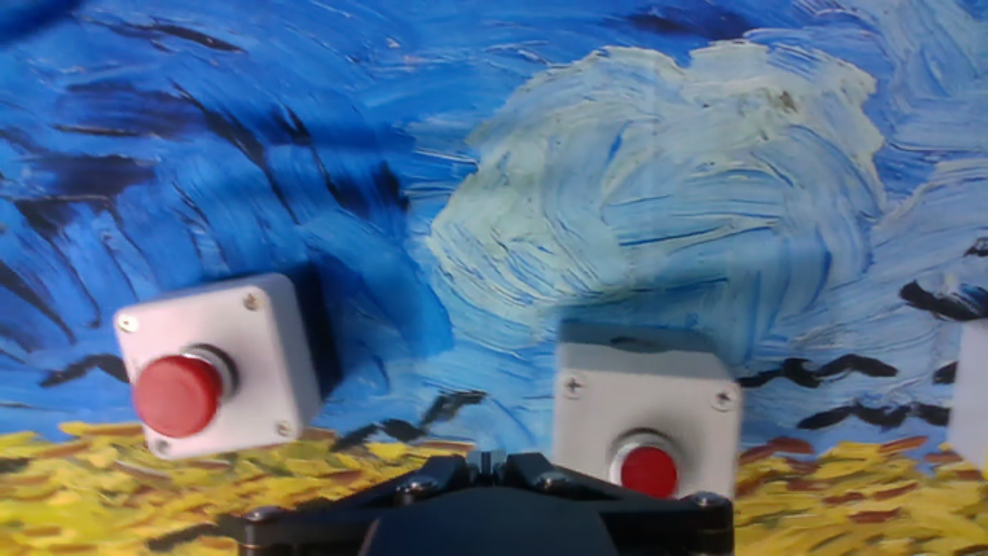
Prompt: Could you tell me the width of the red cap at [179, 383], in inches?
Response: 1.3 inches

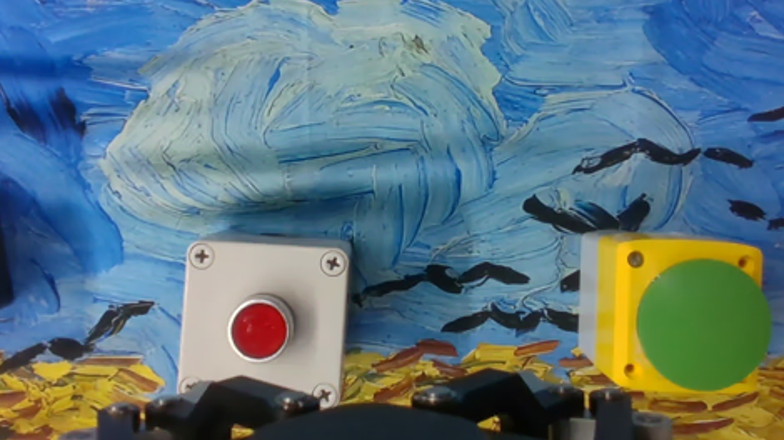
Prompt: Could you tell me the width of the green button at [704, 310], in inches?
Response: 2.3 inches

